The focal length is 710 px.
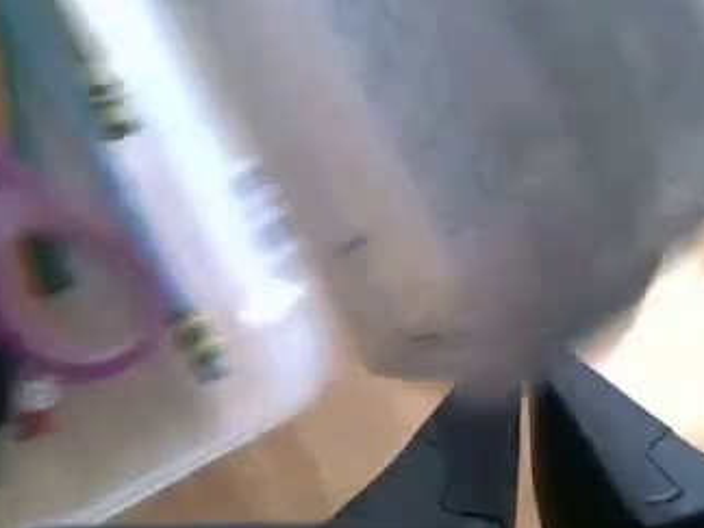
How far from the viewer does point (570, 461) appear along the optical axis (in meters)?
0.072

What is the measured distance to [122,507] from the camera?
177 mm

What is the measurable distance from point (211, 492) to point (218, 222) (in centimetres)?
7.5

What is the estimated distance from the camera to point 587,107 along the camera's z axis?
81 mm

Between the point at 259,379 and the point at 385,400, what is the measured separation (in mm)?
42

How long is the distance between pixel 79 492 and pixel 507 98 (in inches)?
5.60

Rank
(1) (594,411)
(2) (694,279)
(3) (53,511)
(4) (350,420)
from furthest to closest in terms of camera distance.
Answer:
(2) (694,279) → (4) (350,420) → (3) (53,511) → (1) (594,411)

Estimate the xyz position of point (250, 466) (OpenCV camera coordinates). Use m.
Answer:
(-0.026, 0.054, 0.196)

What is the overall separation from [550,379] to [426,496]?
0.032 meters

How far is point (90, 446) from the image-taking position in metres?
0.179

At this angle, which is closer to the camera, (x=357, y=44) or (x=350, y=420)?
(x=357, y=44)

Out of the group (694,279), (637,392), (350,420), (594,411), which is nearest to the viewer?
(594,411)

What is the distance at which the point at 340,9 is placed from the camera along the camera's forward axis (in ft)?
0.302

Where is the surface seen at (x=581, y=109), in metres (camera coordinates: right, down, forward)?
(0.028, -0.019, 0.081)

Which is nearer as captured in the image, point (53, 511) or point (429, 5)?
point (429, 5)

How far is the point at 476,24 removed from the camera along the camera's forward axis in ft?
0.275

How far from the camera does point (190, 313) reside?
200 millimetres

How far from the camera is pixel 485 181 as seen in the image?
0.088 metres

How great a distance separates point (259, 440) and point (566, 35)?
150 mm

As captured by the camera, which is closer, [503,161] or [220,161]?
[503,161]

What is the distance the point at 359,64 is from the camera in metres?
0.093

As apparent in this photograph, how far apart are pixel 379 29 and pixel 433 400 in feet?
0.532

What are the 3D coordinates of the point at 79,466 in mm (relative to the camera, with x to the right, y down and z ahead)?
(-63, 48, 176)
